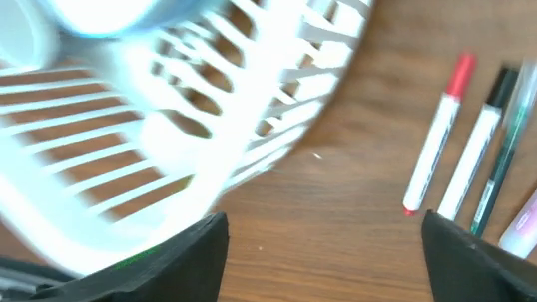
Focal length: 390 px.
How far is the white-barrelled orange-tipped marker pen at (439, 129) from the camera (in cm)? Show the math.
Physical size ≈ 12.6 cm
Endpoints: (406, 213), (470, 54)
Size in the image = sqrt((470 - 406)^2 + (213 - 54)^2) = 171 px
Depth = focal length * physical size / size in the image = 390 * 12.6 / 171 = 28.7 cm
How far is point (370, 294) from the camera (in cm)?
34.1
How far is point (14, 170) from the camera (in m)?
0.246
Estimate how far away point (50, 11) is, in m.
0.290
